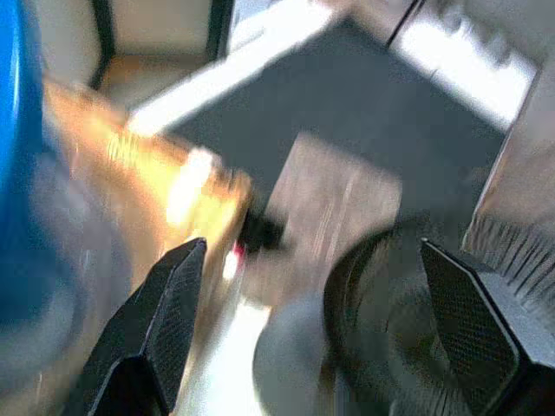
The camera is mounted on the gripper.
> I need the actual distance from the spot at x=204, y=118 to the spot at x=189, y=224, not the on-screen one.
I'd say 64.4 cm.
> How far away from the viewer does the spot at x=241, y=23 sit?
That's 100.5 cm.
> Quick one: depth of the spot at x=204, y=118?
That's 93.3 cm.
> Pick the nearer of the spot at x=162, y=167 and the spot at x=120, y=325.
The closer one is the spot at x=120, y=325.
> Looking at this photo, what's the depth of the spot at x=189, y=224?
That's 35.0 cm.
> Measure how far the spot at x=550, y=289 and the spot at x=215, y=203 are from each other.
roughly 31.9 cm
